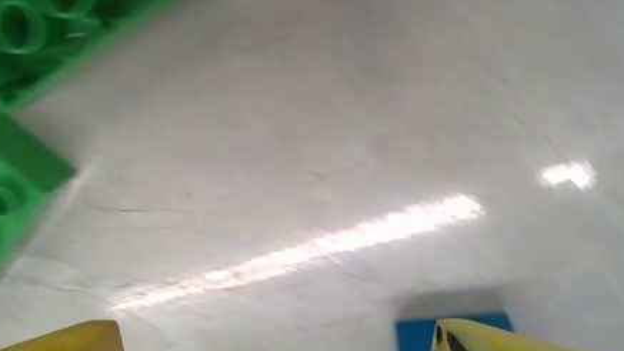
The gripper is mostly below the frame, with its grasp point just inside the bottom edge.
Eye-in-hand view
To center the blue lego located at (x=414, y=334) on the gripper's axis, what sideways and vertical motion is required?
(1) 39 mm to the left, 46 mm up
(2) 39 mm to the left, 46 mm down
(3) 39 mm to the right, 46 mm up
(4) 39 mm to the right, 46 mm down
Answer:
4
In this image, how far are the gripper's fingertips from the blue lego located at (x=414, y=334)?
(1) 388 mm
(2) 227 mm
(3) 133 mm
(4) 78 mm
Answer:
4
